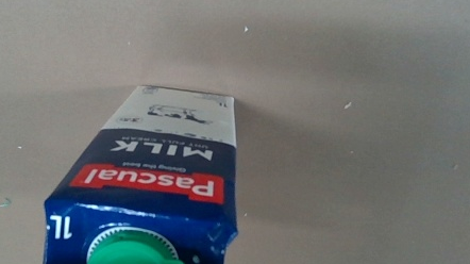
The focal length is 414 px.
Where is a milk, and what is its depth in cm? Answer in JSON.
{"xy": [149, 212], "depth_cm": 14.4}
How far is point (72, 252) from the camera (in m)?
0.145
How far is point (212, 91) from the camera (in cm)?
31.6
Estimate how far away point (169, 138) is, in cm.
20.9
